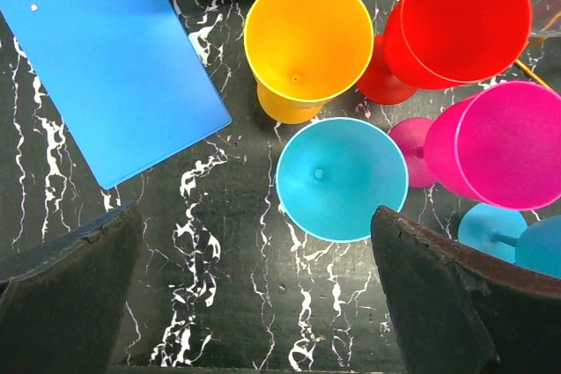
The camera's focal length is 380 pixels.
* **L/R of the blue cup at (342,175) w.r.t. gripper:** Right
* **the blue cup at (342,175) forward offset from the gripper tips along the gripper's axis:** 5 in
